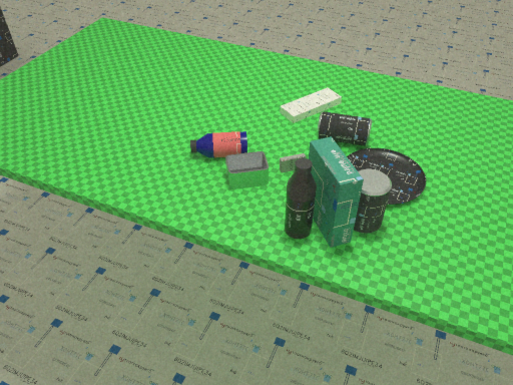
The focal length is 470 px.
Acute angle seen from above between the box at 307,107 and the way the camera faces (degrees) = 56
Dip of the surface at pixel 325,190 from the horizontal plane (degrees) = 90
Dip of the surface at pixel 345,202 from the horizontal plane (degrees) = 90
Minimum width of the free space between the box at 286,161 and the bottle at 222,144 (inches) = 3.1
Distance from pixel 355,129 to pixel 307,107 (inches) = 6.9
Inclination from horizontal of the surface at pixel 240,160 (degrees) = 90
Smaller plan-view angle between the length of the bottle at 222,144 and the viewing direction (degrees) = 86
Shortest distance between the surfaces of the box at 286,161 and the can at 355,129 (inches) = 3.5
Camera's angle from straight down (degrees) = 47
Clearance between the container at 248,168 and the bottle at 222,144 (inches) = 1.0
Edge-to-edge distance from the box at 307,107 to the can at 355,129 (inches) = 2.3
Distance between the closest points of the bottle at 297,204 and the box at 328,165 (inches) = 0.5
